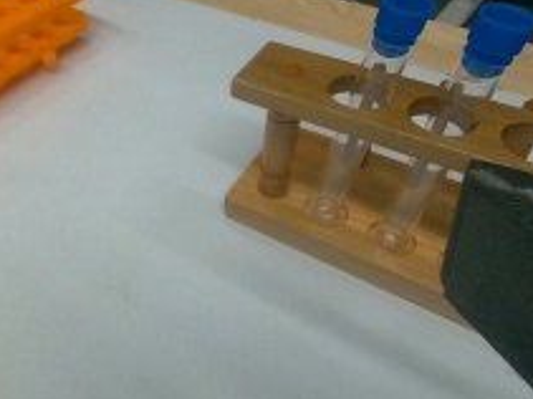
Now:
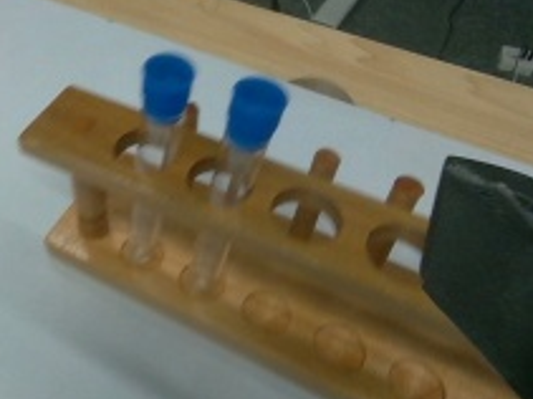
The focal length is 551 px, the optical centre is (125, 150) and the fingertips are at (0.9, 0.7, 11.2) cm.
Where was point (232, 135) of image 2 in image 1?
[468, 62]
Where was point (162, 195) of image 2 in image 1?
[384, 126]
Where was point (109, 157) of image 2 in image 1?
[325, 96]
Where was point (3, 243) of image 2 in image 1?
[180, 205]
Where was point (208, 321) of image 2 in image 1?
[403, 273]
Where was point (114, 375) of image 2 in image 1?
[306, 322]
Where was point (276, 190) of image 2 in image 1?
[503, 124]
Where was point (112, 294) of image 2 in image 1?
[294, 252]
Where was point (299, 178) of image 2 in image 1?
[524, 115]
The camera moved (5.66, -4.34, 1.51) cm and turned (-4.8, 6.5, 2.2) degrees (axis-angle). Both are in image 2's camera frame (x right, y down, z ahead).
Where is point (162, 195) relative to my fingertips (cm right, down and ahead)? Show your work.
In image 1: (384, 126)
Lens distortion: small
With the camera's turn undone = (384, 126) rotated by (4.8, -6.5, -2.2) degrees = (311, 73)
Disparity in x = 311 - 162 = 149 px
Pixels from centre = 311 - 125 = 186 px
Depth = (focal length * move right - pixels from centre * move ahead) / disparity = (551 * 5.66 - 186 * 1.51) / 149 = (3118.66 - 280.86) / 149 = 2837.8 / 149 = 19.0 cm
Right of the camera = (x - centre x) * depth / focal length = (162 - 125) * 19.0 / 551 = 1.3 cm
Down from the camera = (y - centre y) * depth / focal length = (195 - 150) * 19.0 / 551 = 1.6 cm
Offset = (right, down, depth) - fingertips = (1.3, 1.6, 19.0) - (0.9, 0.7, 11.2) = (0.4, 0.9, 7.8) cm
Between the fingers? no
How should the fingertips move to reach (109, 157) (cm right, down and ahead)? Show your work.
In image 1: (325, 96)
Lens distortion: small
With the camera's turn undone = (325, 96) rotated by (4.8, -6.5, -2.2) degrees = (256, 45)
Disparity in x = 256 - 109 = 147 px
Pixels from centre = 256 - 125 = 131 px
Depth = (focal length * move right - pixels from centre * move ahead) / disparity = (551 * 5.66 - 131 * 1.51) / 147 = (3118.66 - 197.81) / 147 = 2920.85 / 147 = 19.9 cm
Right of the camera = (x - centre x) * depth / focal length = (109 - 125) * 19.9 / 551 = -0.6 cm
Down from the camera = (y - centre y) * depth / focal length = (157 - 150) * 19.9 / 551 = 0.3 cm
Offset = (right, down, depth) - fingertips = (-0.6, 0.3, 19.9) - (0.9, 0.7, 11.2) = (-1.5, -0.4, 8.7) cm
Between the fingers? no
